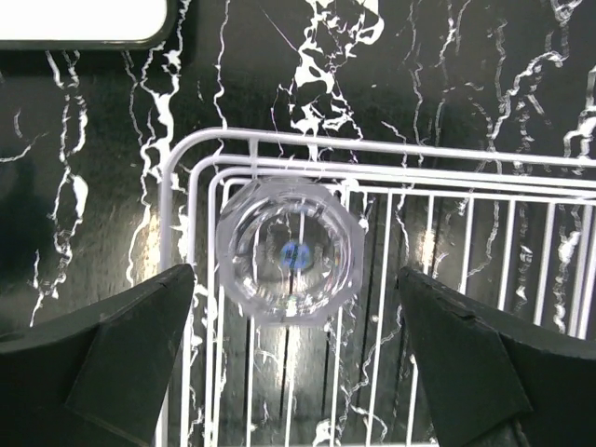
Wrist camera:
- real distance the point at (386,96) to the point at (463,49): 67 mm.
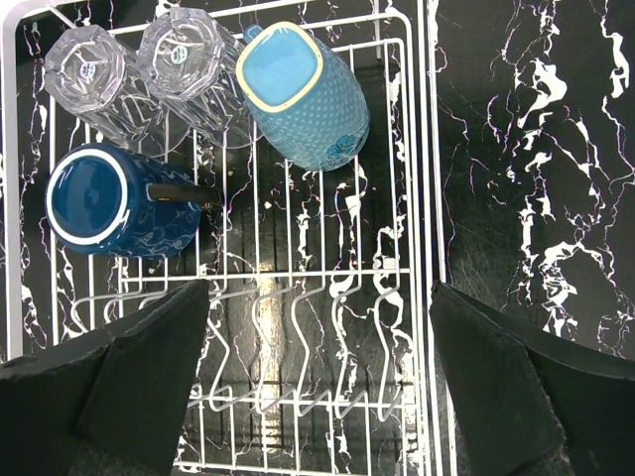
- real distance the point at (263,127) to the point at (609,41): 289 mm.
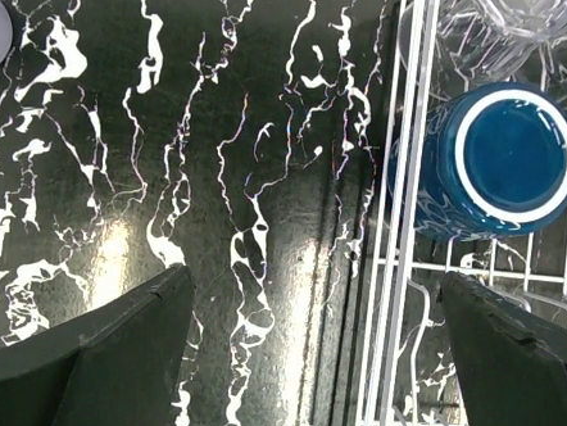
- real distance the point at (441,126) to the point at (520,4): 78 mm.
